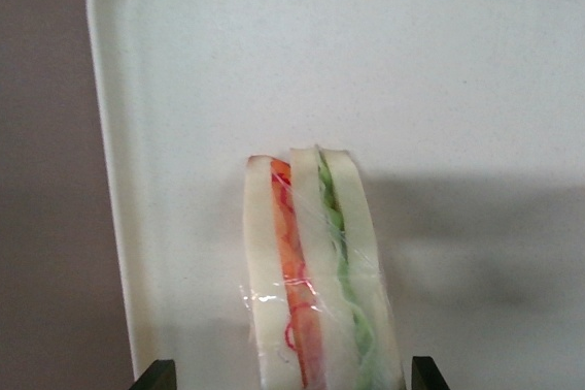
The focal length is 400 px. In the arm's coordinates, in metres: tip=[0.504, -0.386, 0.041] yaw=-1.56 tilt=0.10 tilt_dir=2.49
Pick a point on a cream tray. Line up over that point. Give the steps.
Cream tray: pixel (483, 88)
Spot straight below the gripper: (291, 345)
Gap right in the image ≈ 0.080 m
Gap up in the image ≈ 0.102 m
Image right, in the arm's axes = (cos(yaw), sin(yaw)) = (cos(-1.56), sin(-1.56)) = (0.011, -1.000)
Image up, in the arm's axes = (-sin(yaw), cos(yaw)) = (1.000, 0.011)
Move = gap right * image right + gap up * image up = 0.080 * (0.011, -1.000) + 0.102 * (1.000, 0.011) = (0.103, -0.079) m
New position = tip + move = (0.504, -0.386) + (0.103, -0.079) = (0.607, -0.465) m
Length of the move = sqrt(0.103^2 + (-0.079)^2) = 0.130 m
Lined up before moving (within 0.02 m)? 0.130 >= 0.02, so no
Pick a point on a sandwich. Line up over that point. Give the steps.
Sandwich: pixel (318, 304)
Spot straight below the gripper: (291, 345)
Gap right in the image ≈ 0.013 m
Gap up in the image ≈ 0.034 m
Image right, in the arm's axes = (cos(yaw), sin(yaw)) = (cos(-1.56), sin(-1.56)) = (0.011, -1.000)
Image up, in the arm's axes = (-sin(yaw), cos(yaw)) = (1.000, 0.011)
Move = gap right * image right + gap up * image up = 0.013 * (0.011, -1.000) + 0.034 * (1.000, 0.011) = (0.034, -0.013) m
New position = tip + move = (0.504, -0.386) + (0.034, -0.013) = (0.538, -0.399) m
Length of the move = sqrt(0.034^2 + (-0.013)^2) = 0.036 m
Lined up before moving (within 0.02 m)? 0.036 >= 0.02, so no
